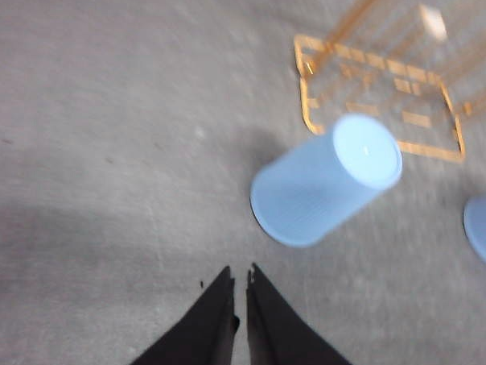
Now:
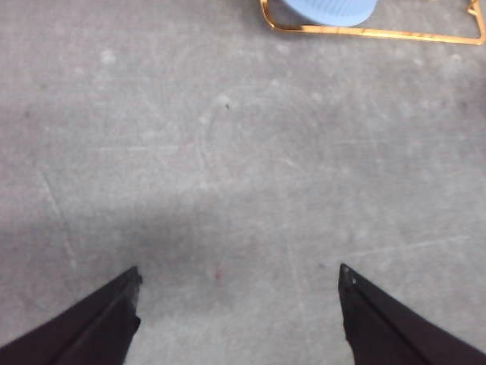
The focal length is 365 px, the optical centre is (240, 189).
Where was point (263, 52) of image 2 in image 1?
[299, 143]
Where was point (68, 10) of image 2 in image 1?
[177, 99]
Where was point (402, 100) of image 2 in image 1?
[396, 189]
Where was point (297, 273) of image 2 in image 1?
[308, 301]
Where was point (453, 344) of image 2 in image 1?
on the gripper
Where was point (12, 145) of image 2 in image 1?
[134, 181]
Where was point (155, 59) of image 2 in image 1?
[228, 138]
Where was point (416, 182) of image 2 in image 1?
[402, 251]
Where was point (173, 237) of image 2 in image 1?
[226, 259]
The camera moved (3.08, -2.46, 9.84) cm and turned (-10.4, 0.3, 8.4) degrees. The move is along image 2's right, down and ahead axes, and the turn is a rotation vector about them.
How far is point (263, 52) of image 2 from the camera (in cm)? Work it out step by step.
In image 1: (299, 143)
Lens distortion: small
Without the rotation = (299, 143) rotated by (10.4, -0.3, -8.4) degrees = (287, 65)
Disparity in x = 287 - 263 = 24 px
Pixels from centre = 287 - 240 = 47 px
Depth = (focal length · move right - pixels from centre · move ahead) / disparity = (365 · 3.08 - 47 · 9.84) / 24 = (1124.2 - 462.48) / 24 = 661.72 / 24 = 27.6 cm
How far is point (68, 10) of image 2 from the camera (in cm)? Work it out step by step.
In image 1: (177, 99)
Lens distortion: small
Without the rotation = (177, 99) rotated by (10.4, -0.3, -8.4) degrees = (153, 36)
Disparity in x = 153 - 68 = 85 px
Pixels from centre = 153 - 240 = -87 px
Depth = (focal length · move right - pixels from centre · move ahead) / disparity = (365 · 3.08 - (-87) · 9.84) / 85 = (1124.2 - (-856.08)) / 85 = 1980.28 / 85 = 23.3 cm
